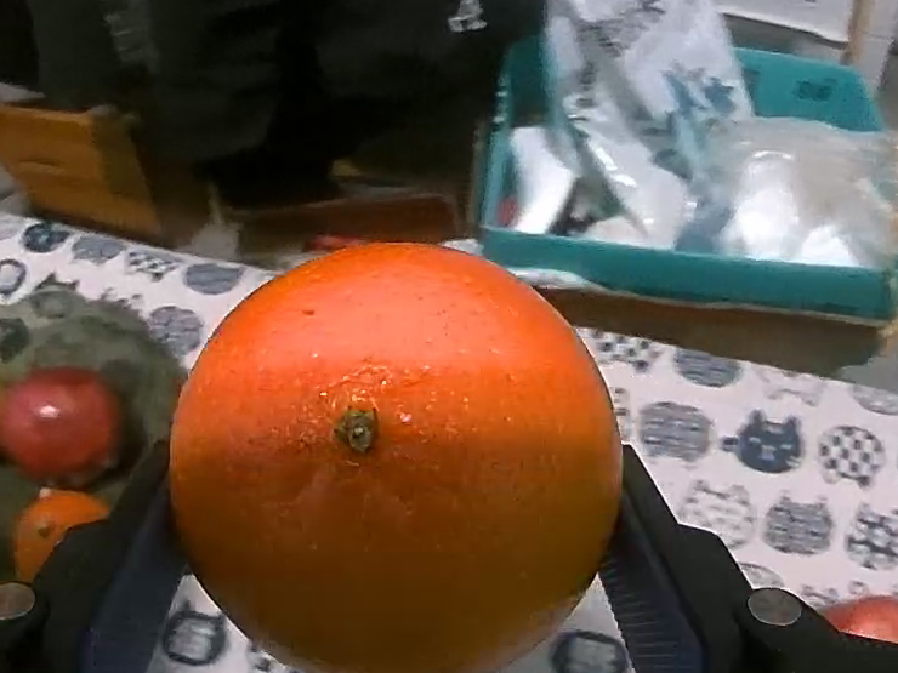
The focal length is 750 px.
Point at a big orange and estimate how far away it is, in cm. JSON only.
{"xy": [394, 483], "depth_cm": 8.8}
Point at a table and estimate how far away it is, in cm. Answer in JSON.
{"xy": [847, 492], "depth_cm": 34.1}
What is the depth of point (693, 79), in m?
0.563
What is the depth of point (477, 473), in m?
0.089
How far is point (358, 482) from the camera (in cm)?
8.8
